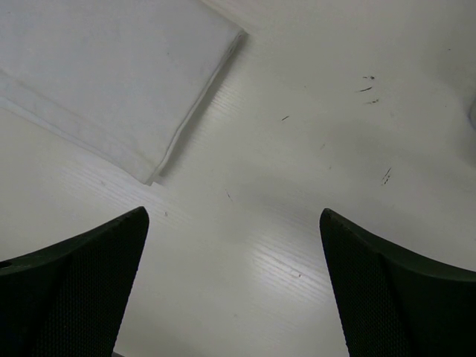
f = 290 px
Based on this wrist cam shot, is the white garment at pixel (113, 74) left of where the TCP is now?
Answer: yep
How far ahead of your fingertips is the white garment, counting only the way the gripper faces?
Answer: Depth-wise, along the approach, the white garment lies in front of the fingers by 0.178m.
